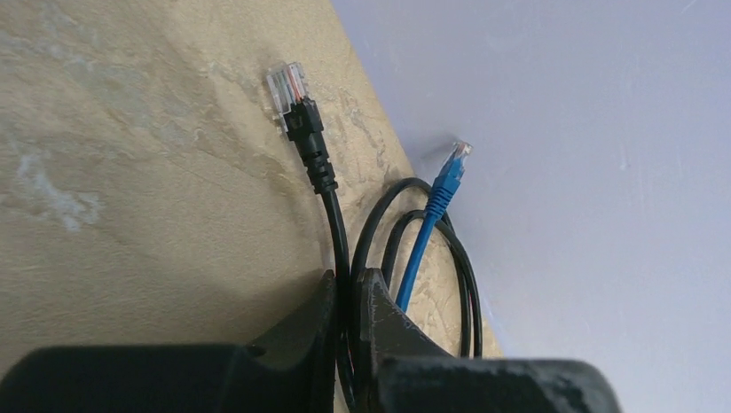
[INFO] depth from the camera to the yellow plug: not in the image
